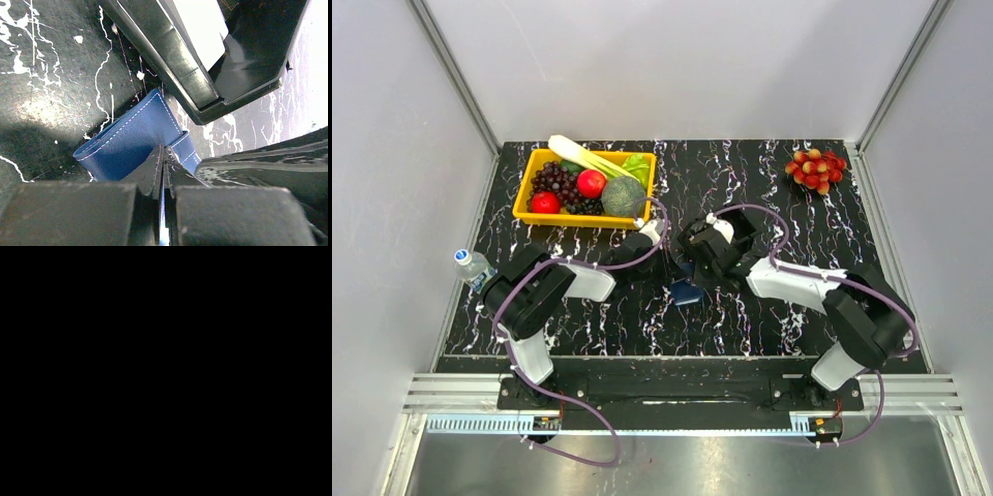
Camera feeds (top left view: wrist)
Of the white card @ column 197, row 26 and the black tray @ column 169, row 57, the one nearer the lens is the black tray.
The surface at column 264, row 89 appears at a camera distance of 13.8 centimetres.
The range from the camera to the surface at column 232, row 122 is 24.9 centimetres.
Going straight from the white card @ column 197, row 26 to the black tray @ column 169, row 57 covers 5.4 centimetres.
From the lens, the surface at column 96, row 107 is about 13.2 centimetres away.
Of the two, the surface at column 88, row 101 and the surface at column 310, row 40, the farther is the surface at column 310, row 40.
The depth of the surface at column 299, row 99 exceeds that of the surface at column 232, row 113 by 18.8 centimetres.
